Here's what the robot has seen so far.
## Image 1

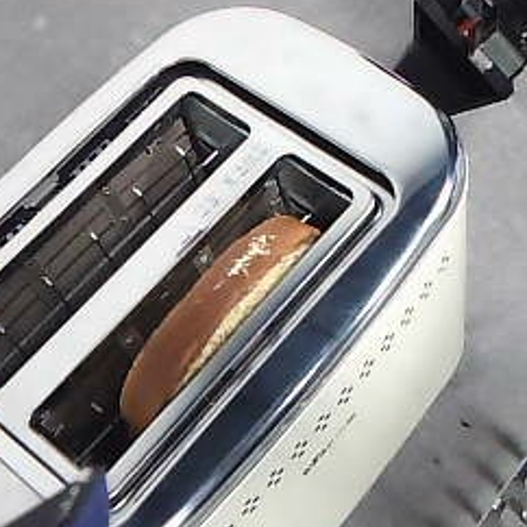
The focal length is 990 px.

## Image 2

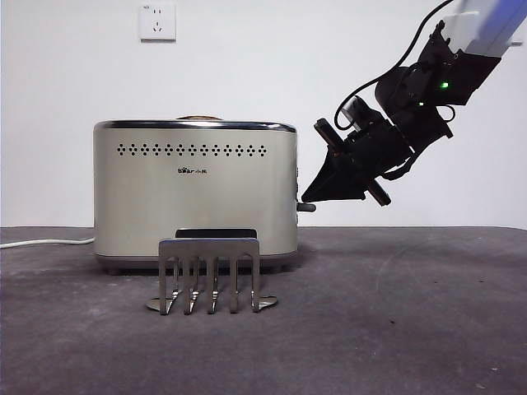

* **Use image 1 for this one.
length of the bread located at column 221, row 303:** 10cm
